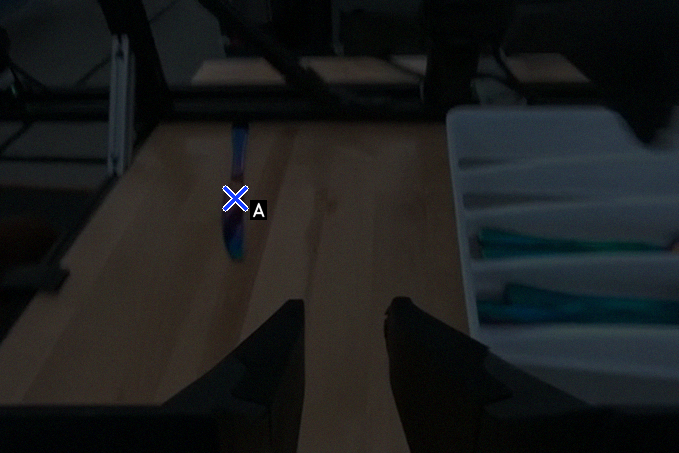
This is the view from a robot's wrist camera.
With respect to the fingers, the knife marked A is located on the left.
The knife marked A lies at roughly 42.4 cm from the camera.
